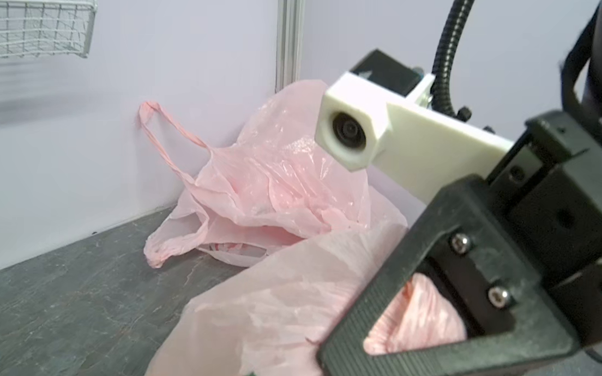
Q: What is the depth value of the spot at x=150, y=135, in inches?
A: 24.2 in
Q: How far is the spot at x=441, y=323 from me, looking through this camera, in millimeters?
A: 105 mm
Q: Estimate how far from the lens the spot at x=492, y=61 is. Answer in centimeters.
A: 59.4 cm
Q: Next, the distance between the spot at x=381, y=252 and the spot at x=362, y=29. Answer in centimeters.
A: 66.8 cm
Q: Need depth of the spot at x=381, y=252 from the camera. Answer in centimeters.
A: 12.9 cm
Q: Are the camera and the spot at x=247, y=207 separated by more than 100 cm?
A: No
